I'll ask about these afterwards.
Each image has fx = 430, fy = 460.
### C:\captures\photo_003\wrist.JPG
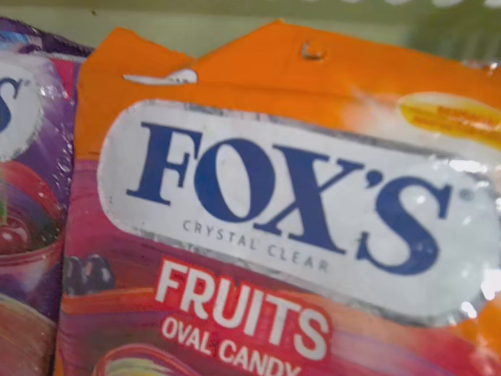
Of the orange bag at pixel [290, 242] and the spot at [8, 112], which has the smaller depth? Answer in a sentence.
Between the orange bag at pixel [290, 242] and the spot at [8, 112], the one closer to the camera is the orange bag at pixel [290, 242].
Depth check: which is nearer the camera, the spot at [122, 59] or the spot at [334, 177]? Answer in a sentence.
The spot at [122, 59] and the spot at [334, 177] differ in depth, and the closer of them is the spot at [334, 177].
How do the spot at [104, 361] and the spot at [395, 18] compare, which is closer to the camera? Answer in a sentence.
Looking at the spot at [104, 361] and the spot at [395, 18], the camera sits closer to the spot at [104, 361].
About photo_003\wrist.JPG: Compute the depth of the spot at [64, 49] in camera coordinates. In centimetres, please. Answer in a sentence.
The estimated depth of the spot at [64, 49] from the camera is 17.2 centimetres.
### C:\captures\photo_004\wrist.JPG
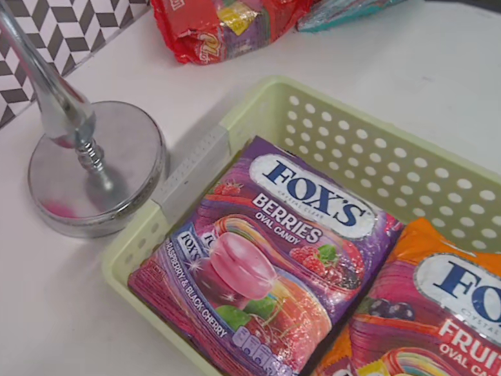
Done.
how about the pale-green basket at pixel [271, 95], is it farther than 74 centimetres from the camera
No
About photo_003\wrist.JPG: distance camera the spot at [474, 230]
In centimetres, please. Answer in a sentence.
The image puts the spot at [474, 230] at a depth of 9.7 centimetres.
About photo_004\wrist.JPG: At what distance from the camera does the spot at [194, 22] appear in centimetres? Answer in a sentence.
The distance from the camera to the spot at [194, 22] is 45.4 centimetres.
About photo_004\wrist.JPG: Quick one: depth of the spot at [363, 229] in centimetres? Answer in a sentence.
The image puts the spot at [363, 229] at a depth of 31.1 centimetres.
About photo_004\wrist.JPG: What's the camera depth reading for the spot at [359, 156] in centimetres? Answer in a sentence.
The depth of the spot at [359, 156] is 37.4 centimetres.
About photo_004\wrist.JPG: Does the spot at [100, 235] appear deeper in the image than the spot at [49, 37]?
No
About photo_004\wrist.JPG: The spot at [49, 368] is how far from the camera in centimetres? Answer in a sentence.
The distance between the lens and the spot at [49, 368] is 33.1 centimetres.
